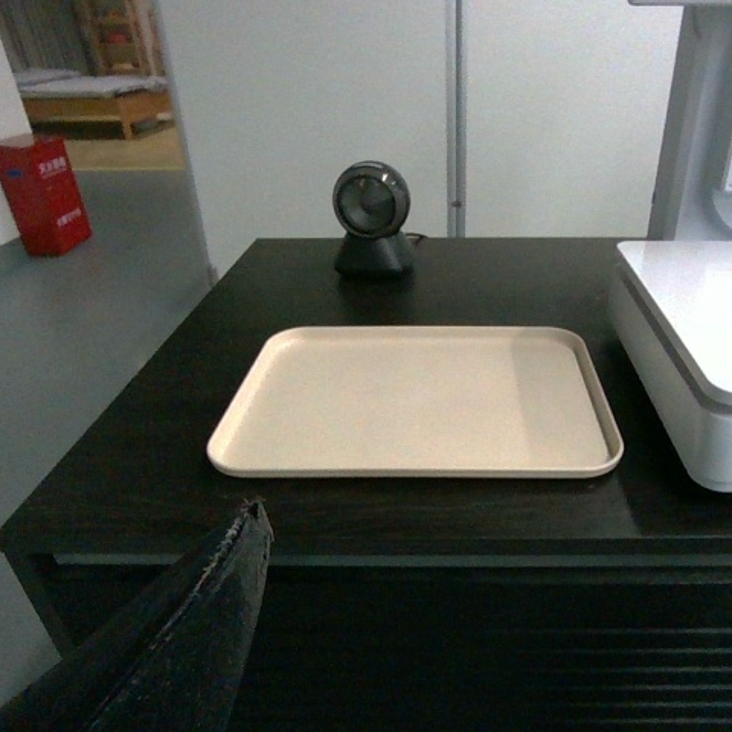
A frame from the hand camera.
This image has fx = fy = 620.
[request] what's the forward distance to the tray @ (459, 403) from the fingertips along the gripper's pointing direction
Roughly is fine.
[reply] 0.35 metres
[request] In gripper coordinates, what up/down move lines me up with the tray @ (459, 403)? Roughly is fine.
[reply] down by 0.21 metres
